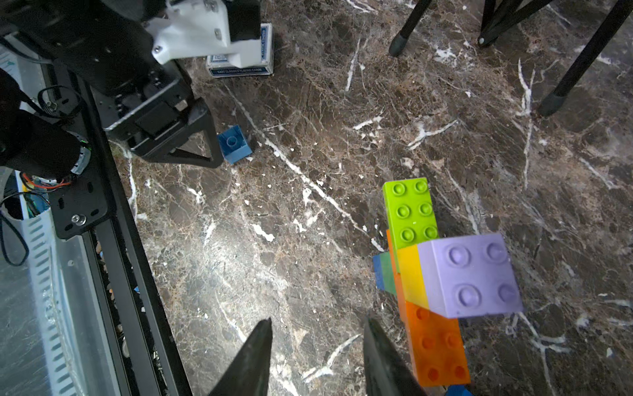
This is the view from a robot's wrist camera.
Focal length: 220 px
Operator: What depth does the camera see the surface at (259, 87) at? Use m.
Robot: 0.317 m.
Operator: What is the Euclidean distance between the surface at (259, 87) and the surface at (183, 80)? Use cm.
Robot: 16.5 cm.
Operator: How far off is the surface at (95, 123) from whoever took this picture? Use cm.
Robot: 32.6 cm.
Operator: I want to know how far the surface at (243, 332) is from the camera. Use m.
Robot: 0.244 m.
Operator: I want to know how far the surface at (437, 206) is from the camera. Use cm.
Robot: 26.0 cm.
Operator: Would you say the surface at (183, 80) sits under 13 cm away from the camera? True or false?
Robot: False.
